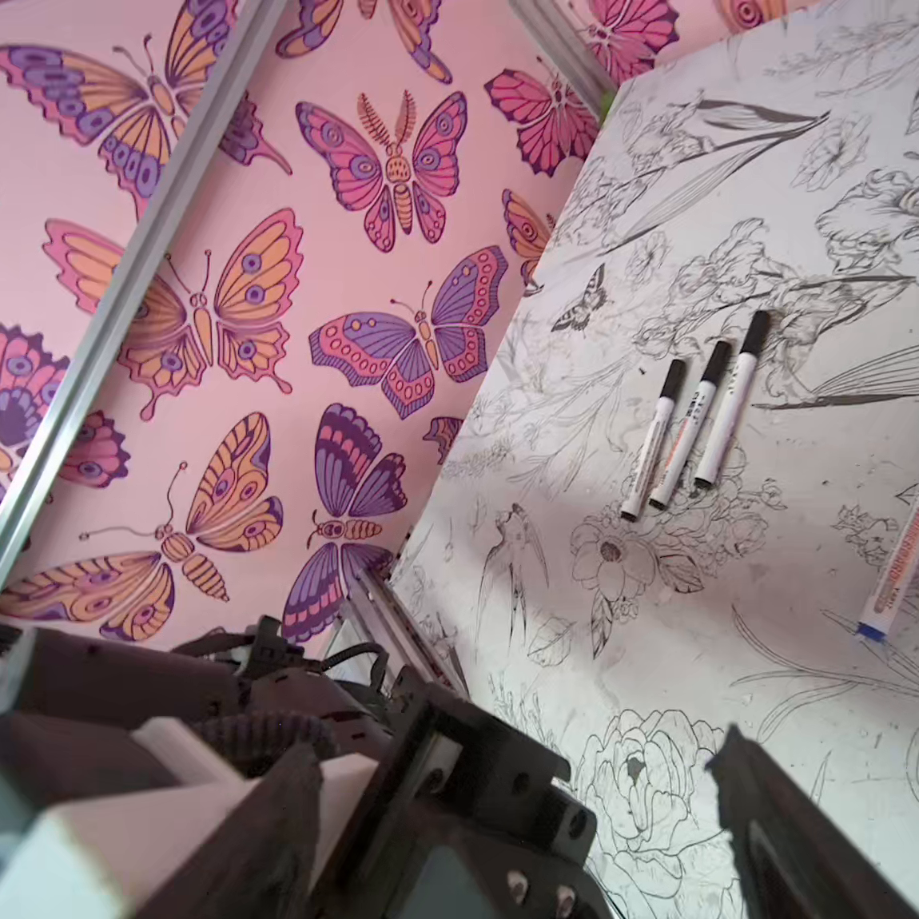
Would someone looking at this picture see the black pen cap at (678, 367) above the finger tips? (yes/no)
yes
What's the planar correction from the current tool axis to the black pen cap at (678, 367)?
143 millimetres to the right; 49 millimetres down
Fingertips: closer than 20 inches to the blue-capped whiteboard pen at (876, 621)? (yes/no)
yes
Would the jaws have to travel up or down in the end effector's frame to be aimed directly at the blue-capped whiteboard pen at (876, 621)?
down
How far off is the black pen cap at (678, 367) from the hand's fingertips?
roughly 413 millimetres
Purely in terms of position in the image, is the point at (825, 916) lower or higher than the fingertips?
lower
